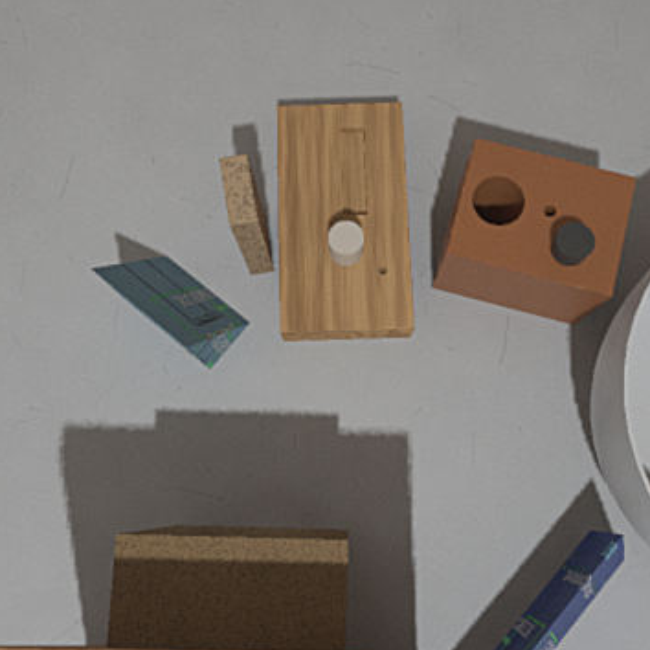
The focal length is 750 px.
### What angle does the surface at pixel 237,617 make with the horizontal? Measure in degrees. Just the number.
0

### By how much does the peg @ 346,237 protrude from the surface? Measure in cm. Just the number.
1.8

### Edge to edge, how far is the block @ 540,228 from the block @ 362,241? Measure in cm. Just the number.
1.3

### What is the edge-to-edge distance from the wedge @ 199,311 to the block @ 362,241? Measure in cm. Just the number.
1.8

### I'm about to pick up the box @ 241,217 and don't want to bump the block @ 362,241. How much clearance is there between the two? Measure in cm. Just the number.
0.4

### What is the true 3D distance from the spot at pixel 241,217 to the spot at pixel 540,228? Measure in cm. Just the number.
14.1

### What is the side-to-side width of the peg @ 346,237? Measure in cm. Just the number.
1.8

